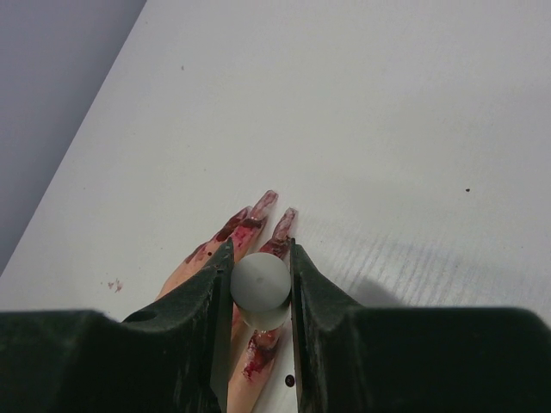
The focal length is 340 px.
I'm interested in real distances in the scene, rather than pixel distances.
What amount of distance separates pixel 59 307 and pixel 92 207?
0.112 m

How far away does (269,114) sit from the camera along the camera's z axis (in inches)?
10.02

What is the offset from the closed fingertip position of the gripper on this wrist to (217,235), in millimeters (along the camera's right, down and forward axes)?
(-33, -2, 73)

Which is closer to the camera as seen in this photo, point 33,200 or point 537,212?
point 537,212

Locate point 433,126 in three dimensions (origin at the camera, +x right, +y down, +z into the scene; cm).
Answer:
(8.0, -4.2, 17.3)

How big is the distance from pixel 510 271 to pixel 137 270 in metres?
0.266

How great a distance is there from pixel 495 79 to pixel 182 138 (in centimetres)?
25.2

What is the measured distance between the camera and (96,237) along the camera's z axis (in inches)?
14.02

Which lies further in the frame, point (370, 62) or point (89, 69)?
point (89, 69)

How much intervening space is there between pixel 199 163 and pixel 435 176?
7.53 inches

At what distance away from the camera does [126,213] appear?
1.094 feet

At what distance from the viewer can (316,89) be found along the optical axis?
0.234 meters

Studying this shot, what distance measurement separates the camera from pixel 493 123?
156mm

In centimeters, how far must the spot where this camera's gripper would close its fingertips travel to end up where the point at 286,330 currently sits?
5.7

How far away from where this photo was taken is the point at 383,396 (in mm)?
32

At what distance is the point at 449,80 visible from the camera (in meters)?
0.176

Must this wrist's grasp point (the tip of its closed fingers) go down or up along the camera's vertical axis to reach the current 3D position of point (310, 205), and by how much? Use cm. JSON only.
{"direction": "up", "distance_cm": 2.2}

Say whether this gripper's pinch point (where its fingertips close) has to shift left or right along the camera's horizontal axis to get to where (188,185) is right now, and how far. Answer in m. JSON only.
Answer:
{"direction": "left", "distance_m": 0.070}

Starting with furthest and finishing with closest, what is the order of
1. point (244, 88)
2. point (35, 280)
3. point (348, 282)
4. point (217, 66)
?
1. point (35, 280)
2. point (217, 66)
3. point (244, 88)
4. point (348, 282)

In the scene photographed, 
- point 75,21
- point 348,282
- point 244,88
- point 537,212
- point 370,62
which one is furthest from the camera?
point 75,21

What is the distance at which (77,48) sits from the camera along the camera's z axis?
539mm

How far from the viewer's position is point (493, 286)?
135 millimetres

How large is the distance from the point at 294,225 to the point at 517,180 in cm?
11.4

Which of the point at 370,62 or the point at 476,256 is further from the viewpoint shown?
the point at 370,62

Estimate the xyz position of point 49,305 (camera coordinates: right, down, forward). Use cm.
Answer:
(-25.4, 10.8, 37.2)

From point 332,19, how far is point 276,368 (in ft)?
0.786

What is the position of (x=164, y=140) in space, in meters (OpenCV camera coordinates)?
(-0.114, -0.068, 0.339)
